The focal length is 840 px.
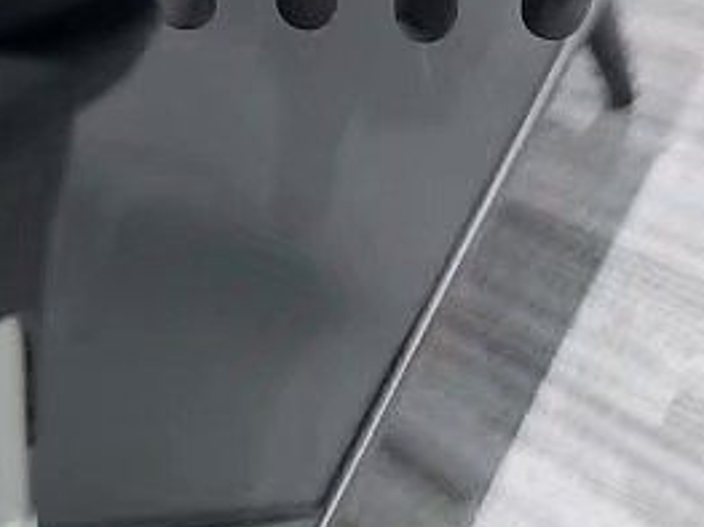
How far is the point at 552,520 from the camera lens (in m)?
0.598

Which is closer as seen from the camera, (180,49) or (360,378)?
(180,49)

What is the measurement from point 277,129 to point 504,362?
41.2 centimetres

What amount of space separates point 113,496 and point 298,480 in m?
0.120

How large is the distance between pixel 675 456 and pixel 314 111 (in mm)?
410

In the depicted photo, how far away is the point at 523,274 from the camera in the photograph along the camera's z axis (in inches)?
25.71

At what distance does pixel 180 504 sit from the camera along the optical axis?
32.5 centimetres

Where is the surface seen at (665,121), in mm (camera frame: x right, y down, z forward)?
(237, -108, 633)

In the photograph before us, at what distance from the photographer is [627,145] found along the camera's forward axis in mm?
641

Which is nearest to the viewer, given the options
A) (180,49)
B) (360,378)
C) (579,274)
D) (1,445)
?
(1,445)

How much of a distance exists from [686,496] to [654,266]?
0.158m

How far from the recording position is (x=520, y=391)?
0.631 meters

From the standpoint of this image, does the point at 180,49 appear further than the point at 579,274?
No

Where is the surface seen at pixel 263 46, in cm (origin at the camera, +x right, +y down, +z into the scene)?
(-2.7, -6.6, 25.2)

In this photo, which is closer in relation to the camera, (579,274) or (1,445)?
(1,445)

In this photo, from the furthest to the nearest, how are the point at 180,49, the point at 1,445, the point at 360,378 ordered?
the point at 360,378
the point at 180,49
the point at 1,445

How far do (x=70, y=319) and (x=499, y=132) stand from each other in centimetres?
24.4

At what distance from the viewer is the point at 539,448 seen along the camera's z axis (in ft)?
2.016

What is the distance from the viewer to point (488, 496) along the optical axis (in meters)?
0.623

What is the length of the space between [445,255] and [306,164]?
5.69 inches

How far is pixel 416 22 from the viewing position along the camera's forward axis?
0.190 m

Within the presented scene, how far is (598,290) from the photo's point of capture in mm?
623

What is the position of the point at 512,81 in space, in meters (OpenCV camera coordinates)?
(0.078, -0.088, 0.402)
